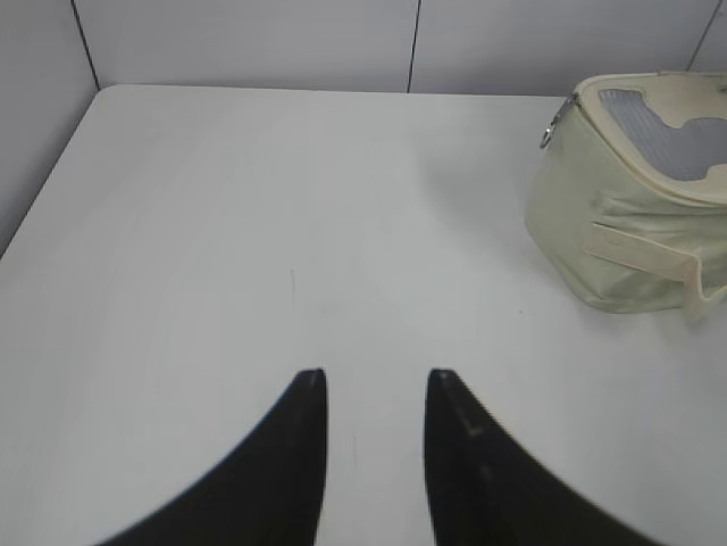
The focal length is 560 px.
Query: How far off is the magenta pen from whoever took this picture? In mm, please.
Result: Not in the image.
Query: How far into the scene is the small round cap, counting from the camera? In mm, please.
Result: No small round cap in this image.
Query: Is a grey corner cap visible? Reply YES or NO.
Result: NO.
Query: For this image, determine the depth of the bag. In mm, please.
Result: 413 mm.
